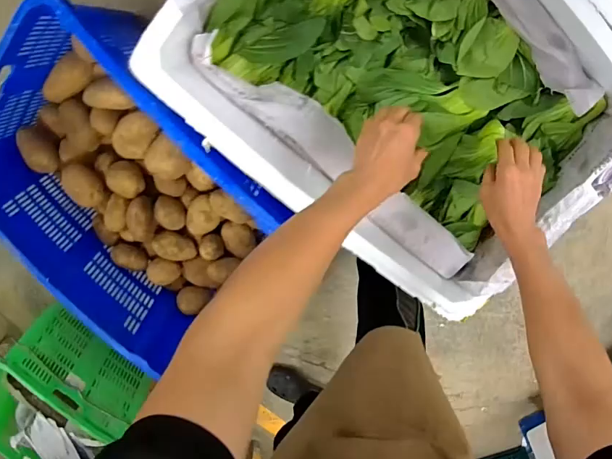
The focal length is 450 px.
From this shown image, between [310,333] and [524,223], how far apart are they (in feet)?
2.917

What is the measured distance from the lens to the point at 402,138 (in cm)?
47.3

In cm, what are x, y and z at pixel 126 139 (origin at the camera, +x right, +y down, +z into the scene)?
(-38.1, -17.3, 86.5)

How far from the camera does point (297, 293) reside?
37.6cm

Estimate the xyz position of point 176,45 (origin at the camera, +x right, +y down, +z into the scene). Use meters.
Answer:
(-0.176, -0.227, 0.523)

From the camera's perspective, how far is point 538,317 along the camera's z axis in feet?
1.332

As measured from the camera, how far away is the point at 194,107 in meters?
0.525

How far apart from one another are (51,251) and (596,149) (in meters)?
1.041

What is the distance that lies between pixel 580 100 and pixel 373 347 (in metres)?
0.458

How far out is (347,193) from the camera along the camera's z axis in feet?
1.474

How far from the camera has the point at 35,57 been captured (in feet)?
2.350

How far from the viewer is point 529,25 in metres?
0.490

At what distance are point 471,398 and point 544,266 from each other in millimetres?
1077

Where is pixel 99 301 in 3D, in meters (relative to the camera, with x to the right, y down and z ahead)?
(-0.454, 0.161, 0.889)

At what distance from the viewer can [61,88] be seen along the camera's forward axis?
0.796 meters

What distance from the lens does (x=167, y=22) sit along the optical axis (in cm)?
47.4

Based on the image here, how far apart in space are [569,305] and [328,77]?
43.6 centimetres

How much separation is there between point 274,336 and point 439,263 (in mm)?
371
